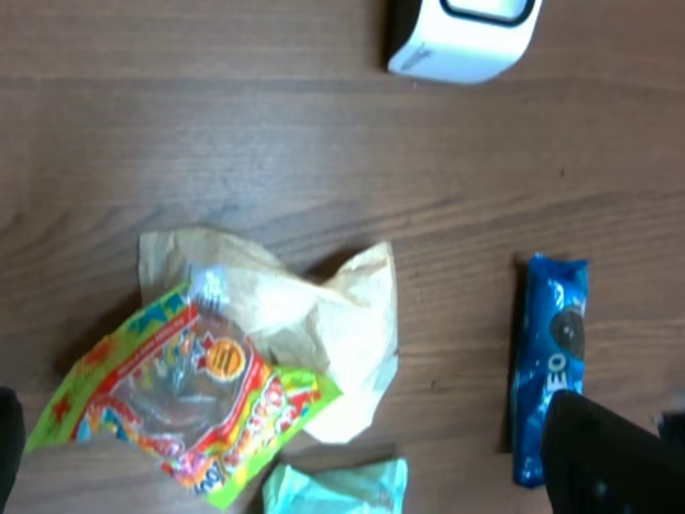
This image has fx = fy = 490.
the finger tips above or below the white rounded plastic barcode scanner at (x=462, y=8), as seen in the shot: below
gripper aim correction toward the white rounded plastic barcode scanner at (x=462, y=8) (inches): 4.9 to the right and 2.7 up
